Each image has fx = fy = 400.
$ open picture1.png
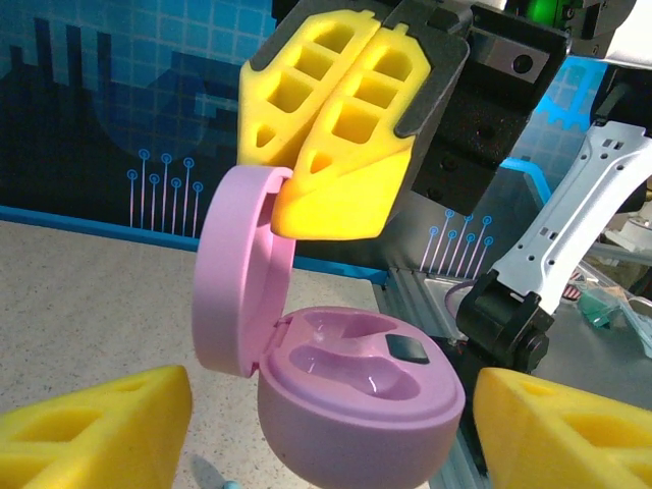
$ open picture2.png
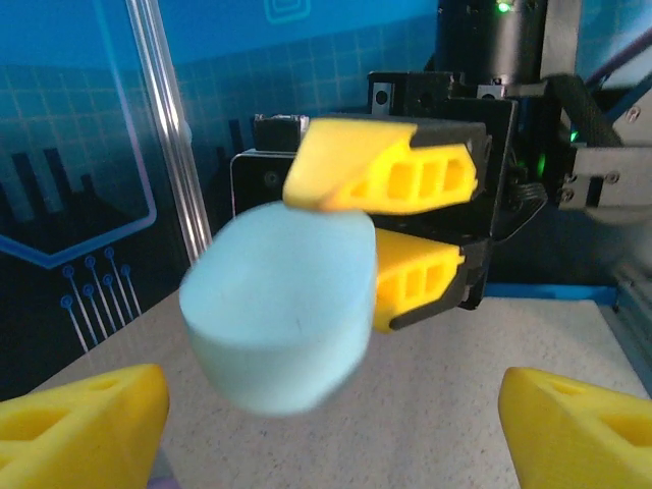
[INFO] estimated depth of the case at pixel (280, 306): 7.3 cm
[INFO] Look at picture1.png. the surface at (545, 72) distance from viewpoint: 12.5 cm
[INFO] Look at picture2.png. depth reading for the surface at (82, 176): 58.8 cm
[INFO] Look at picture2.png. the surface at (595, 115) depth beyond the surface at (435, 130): 9.0 cm
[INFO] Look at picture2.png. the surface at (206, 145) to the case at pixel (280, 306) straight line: 72.4 cm
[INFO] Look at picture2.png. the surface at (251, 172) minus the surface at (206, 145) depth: -54.2 cm
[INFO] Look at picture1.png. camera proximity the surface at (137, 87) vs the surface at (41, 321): the surface at (41, 321)
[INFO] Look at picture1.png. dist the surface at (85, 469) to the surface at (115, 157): 69.6 cm
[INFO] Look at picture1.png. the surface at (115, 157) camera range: 65.1 cm
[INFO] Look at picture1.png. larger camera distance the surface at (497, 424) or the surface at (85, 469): the surface at (497, 424)
